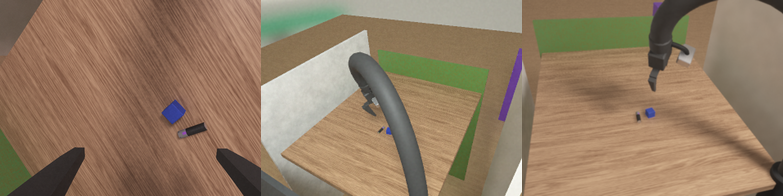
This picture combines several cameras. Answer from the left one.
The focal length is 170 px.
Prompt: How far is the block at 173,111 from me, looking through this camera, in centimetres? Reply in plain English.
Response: It's roughly 28.2 cm from the lens.

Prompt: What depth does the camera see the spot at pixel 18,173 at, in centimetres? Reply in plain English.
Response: The depth is 56.6 cm.

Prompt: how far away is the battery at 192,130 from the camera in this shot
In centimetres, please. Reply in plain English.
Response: Somewhere near 28.9 cm.

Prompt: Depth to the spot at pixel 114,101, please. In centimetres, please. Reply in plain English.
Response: Maybe 36.3 cm.

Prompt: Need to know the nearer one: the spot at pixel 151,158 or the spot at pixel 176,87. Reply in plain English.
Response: The nearer one is the spot at pixel 176,87.

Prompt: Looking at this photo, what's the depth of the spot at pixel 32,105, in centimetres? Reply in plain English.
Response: Depth: 48.7 cm.

